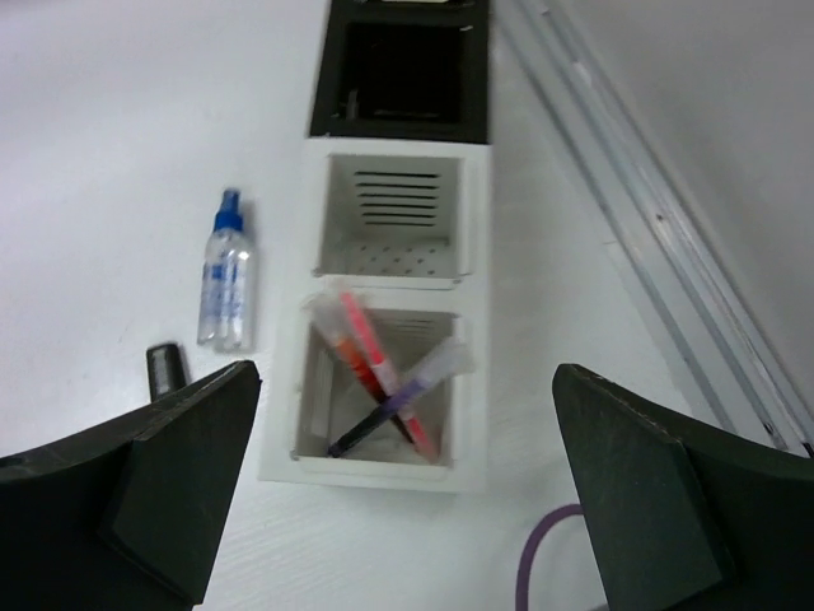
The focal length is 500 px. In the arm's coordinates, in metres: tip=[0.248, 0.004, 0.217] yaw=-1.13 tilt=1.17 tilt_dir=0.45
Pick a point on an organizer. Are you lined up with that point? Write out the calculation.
Organizer: at (396, 284)
Spot straight below the gripper: (409, 420)
Gap right in the picture ≈ -0.005 m
Gap up in the picture ≈ 0.062 m
Picture right, in the arm's axes = (cos(yaw), sin(yaw)) = (cos(-1.13), sin(-1.13)) = (0.427, -0.904)
Picture up, in the arm's axes = (-sin(yaw), cos(yaw)) = (0.904, 0.427)
Move = gap right × picture right + gap up × picture up = -0.005 × (0.427, -0.904) + 0.062 × (0.904, 0.427) = (0.054, 0.031) m
Goal = tip + move = (0.248, 0.004) + (0.054, 0.031) = (0.302, 0.035) m
Distance to move = √(0.054² + 0.031²) = 0.062 m
Lined up (within 0.02 m)? 0.062 ≥ 0.02, so no
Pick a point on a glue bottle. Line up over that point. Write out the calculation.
Glue bottle: at (227, 287)
Spot straight below the gripper: (409, 420)
Gap right in the picture ≈ -0.137 m
Gap up in the picture ≈ 0.102 m
Picture right, in the arm's axes = (cos(yaw), sin(yaw)) = (cos(-1.13), sin(-1.13)) = (0.427, -0.904)
Picture up, in the arm's axes = (-sin(yaw), cos(yaw)) = (0.904, 0.427)
Move = gap right × picture right + gap up × picture up = -0.137 × (0.427, -0.904) + 0.102 × (0.904, 0.427) = (0.034, 0.167) m
Goal = tip + move = (0.248, 0.004) + (0.034, 0.167) = (0.282, 0.171) m
Distance to move = √(0.034² + 0.167²) = 0.170 m
Lined up to begin with (within 0.02 m)? 0.170 ≥ 0.02, so no
